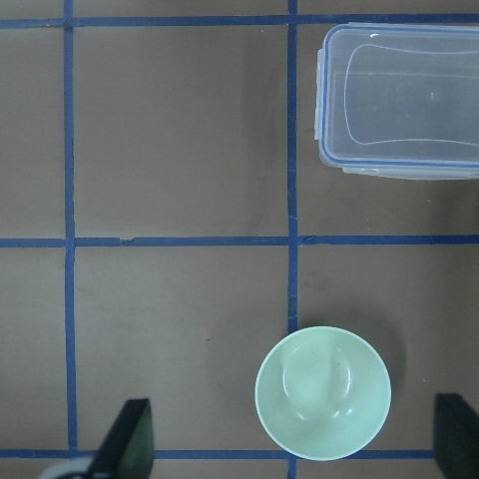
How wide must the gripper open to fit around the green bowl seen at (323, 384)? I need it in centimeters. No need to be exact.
13 centimeters

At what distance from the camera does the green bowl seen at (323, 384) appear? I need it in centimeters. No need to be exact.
50 centimeters

